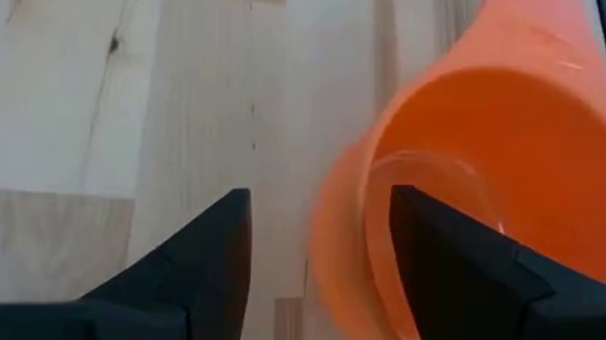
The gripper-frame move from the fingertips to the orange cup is two inches right, zero inches up and two inches forward.
